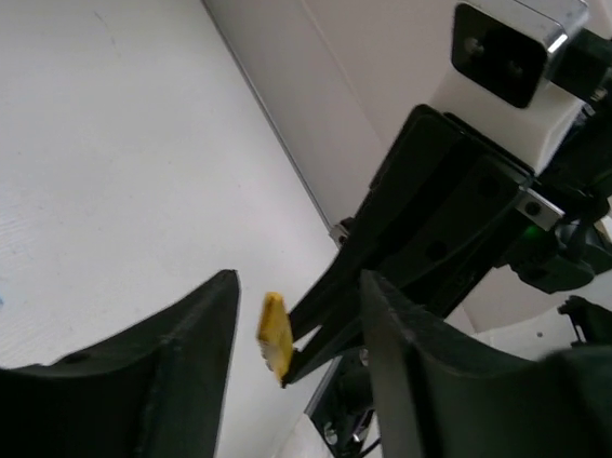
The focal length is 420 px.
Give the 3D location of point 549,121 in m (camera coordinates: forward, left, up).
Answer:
(0.168, -0.099, 0.044)

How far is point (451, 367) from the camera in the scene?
0.06 meters

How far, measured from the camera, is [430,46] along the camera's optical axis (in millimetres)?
725

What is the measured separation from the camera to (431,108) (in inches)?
7.29

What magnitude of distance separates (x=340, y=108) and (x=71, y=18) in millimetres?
468

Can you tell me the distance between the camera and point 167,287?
0.47 meters

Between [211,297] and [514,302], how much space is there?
859mm

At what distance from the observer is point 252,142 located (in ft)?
2.36

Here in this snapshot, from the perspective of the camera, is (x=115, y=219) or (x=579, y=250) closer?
(x=579, y=250)

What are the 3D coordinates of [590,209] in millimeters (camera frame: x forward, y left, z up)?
(239, -165, 12)

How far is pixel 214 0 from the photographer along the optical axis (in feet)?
2.76

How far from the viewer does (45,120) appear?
1.395 feet

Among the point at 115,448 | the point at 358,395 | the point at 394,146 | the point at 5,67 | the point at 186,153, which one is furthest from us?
the point at 358,395

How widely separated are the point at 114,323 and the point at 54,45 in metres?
0.31

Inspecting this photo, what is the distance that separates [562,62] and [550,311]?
41.8cm

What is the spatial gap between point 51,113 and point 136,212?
0.420 feet

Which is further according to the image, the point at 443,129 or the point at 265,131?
the point at 265,131

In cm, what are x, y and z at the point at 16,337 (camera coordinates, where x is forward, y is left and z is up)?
(33.4, 22.7, -8.5)

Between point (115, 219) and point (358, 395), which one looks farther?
point (358, 395)

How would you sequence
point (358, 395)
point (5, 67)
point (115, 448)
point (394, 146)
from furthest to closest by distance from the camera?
point (358, 395), point (5, 67), point (394, 146), point (115, 448)

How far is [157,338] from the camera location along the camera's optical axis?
8.5 cm

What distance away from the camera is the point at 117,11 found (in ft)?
1.87

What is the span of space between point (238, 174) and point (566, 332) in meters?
0.48
